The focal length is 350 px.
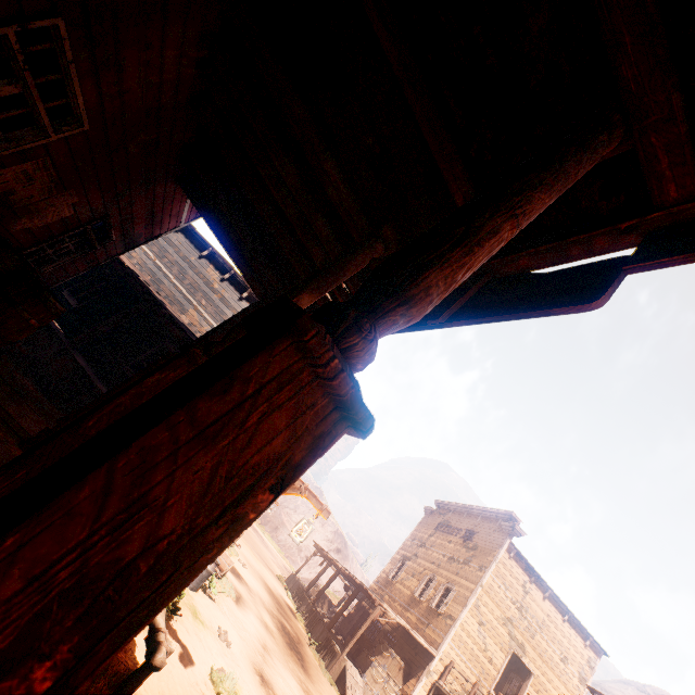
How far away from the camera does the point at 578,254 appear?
218cm

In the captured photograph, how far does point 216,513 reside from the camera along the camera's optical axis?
0.65 m

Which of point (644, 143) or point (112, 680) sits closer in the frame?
point (644, 143)

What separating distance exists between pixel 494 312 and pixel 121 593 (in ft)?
6.85

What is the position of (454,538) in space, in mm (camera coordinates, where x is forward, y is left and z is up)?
(23922, -7363, -13120)

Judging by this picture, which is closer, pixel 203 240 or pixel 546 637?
pixel 203 240

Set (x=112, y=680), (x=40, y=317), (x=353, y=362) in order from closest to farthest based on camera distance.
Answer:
(x=353, y=362) < (x=112, y=680) < (x=40, y=317)

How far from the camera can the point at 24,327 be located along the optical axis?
421cm

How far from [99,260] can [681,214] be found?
9555 mm

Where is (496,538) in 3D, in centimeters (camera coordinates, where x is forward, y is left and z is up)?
(2102, -903, -1153)

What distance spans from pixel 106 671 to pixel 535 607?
23.5m

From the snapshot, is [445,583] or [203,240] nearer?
[203,240]

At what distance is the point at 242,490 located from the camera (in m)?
0.67

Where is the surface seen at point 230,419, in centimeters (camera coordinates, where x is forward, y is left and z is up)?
(67, 22, -14)

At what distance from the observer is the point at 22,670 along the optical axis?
51 cm

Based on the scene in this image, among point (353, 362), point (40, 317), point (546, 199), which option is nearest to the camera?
point (353, 362)

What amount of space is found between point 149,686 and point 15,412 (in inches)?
152

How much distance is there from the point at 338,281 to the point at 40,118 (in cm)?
325

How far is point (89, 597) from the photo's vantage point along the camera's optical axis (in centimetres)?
55

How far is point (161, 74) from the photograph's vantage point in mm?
3680

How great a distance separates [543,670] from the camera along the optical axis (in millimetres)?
18484

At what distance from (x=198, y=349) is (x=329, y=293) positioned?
286cm

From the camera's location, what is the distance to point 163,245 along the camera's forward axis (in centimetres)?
1462
